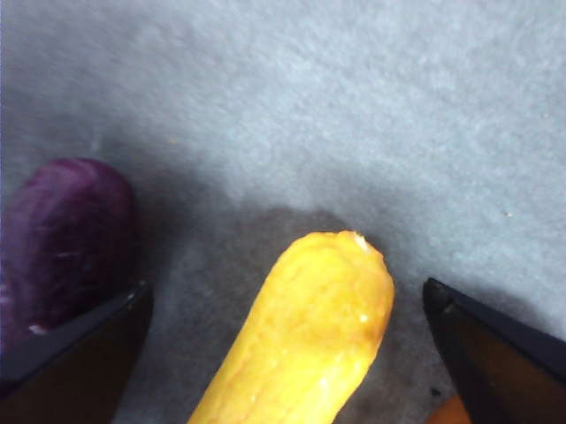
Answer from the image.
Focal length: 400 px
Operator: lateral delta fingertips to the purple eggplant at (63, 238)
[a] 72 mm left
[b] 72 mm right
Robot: [a]
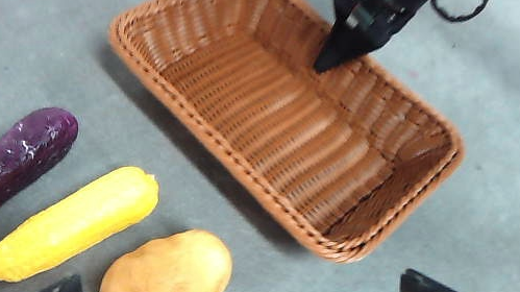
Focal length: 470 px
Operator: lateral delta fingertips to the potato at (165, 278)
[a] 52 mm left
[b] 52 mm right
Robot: [a]
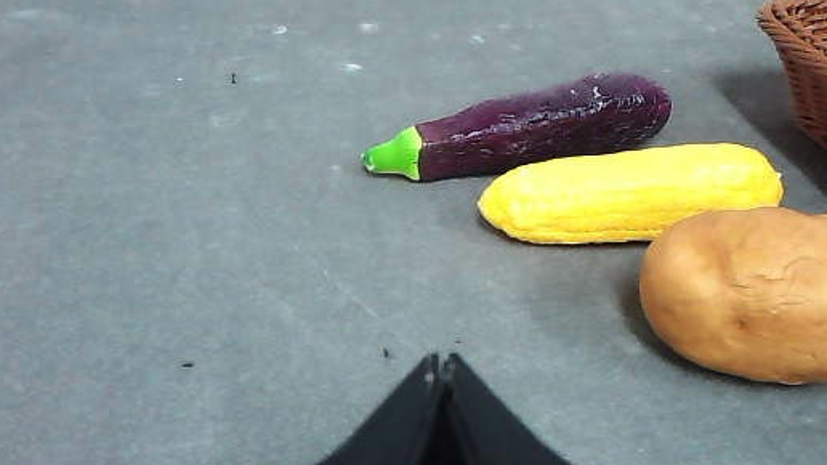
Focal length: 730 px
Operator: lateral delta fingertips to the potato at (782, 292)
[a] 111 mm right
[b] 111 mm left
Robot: [a]
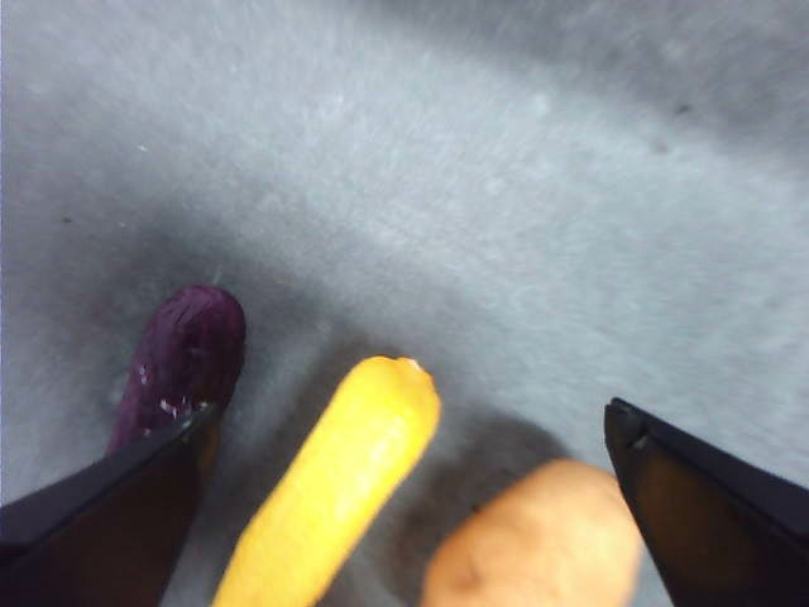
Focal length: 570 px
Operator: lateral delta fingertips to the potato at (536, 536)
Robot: 12 mm right.
